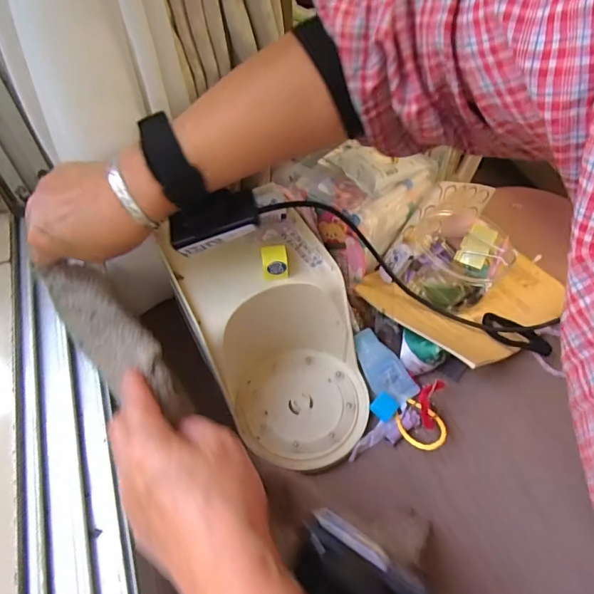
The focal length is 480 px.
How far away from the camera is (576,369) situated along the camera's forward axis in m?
0.25

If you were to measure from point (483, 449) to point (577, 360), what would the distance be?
21.3 cm

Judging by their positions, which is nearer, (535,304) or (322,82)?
(322,82)

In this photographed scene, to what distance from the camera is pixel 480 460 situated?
0.42 m

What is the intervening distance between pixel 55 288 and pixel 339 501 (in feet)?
0.95

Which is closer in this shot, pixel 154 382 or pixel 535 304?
pixel 154 382

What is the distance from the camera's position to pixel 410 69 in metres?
0.27

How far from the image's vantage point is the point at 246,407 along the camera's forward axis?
0.44 metres

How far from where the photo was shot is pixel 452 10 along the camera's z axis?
0.24 m

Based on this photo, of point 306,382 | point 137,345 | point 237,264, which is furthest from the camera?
point 306,382

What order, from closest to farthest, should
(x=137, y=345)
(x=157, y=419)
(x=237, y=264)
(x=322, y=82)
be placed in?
(x=157, y=419), (x=322, y=82), (x=137, y=345), (x=237, y=264)

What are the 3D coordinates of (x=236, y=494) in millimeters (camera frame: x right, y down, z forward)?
(-28, 93, 224)

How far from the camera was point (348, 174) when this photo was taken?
0.47 metres

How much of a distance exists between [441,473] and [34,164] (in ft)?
1.59

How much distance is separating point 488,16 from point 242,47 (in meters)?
0.22

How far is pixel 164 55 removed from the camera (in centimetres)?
33.5

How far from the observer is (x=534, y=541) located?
0.38 m

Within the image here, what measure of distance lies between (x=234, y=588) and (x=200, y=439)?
76 mm

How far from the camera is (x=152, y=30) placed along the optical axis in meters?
0.32

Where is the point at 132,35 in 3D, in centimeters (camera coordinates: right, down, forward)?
(-10.9, -17.3, 31.5)

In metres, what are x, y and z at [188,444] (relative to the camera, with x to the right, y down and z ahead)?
(-0.055, 0.075, 0.243)

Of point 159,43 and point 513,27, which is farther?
point 159,43

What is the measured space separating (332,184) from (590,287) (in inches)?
11.60
